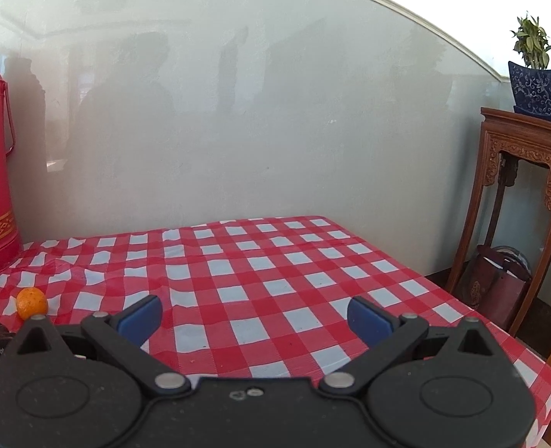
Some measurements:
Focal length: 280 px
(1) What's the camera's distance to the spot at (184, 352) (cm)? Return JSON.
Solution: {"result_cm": 22.6}
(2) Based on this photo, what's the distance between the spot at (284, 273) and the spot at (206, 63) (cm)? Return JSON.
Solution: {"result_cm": 38.4}
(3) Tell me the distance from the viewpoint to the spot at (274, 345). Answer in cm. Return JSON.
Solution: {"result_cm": 24.7}
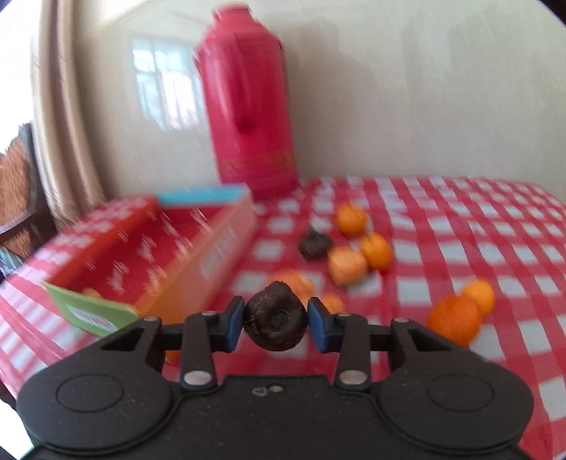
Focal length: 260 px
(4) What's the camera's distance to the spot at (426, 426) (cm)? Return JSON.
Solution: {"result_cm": 3.6}
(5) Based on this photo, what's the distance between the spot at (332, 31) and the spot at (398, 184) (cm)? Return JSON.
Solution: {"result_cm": 34.0}
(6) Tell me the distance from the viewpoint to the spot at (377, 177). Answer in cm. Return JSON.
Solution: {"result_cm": 52.6}
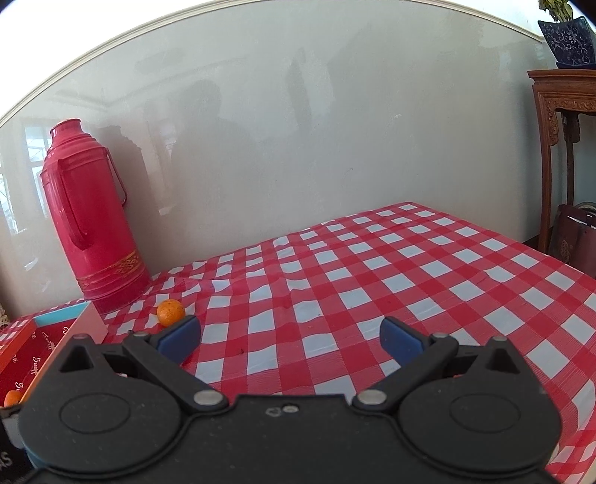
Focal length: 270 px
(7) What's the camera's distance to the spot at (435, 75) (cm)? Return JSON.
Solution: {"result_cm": 53.3}
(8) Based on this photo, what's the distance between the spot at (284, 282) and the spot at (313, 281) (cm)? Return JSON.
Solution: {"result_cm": 4.1}
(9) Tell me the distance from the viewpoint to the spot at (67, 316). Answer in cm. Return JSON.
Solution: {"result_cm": 34.1}
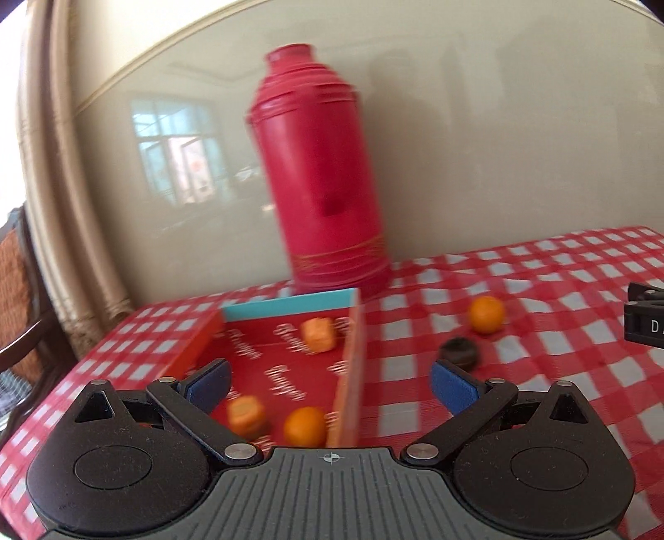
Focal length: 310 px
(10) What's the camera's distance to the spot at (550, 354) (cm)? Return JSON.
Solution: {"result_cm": 23.4}
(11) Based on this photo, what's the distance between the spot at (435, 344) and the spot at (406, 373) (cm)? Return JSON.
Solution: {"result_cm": 5.0}
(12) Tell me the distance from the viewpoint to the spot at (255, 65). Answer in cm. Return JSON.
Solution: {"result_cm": 44.0}
